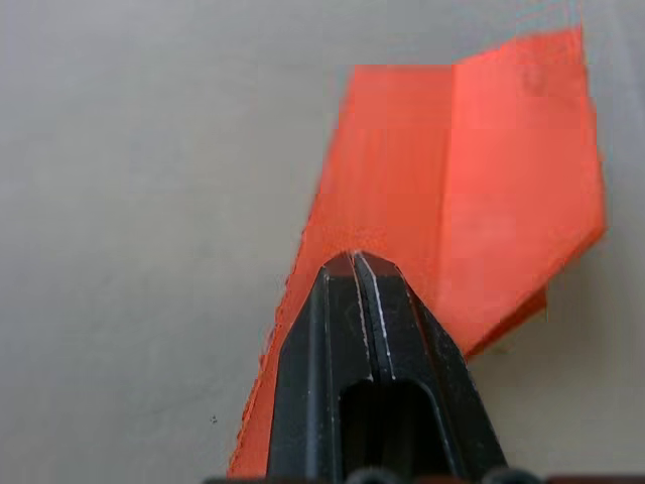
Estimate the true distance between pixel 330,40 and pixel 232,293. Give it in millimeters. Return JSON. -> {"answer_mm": 116}
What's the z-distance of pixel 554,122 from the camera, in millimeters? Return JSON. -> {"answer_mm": 105}
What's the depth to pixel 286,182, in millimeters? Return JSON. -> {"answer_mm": 125}
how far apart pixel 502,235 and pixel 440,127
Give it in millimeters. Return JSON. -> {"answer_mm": 46}
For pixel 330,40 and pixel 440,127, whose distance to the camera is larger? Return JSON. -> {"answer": "pixel 330,40"}
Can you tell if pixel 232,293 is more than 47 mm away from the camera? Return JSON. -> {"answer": true}
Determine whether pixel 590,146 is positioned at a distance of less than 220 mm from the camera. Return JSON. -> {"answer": true}
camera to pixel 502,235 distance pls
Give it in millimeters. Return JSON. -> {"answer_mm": 98}
